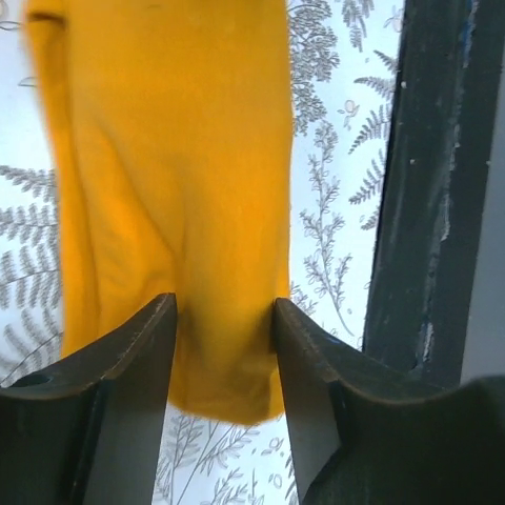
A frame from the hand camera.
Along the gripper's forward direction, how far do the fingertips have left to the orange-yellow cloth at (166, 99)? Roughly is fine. 5 cm.
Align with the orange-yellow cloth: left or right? Left.
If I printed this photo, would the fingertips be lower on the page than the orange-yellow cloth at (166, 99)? Yes.
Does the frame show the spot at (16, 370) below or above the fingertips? Below.
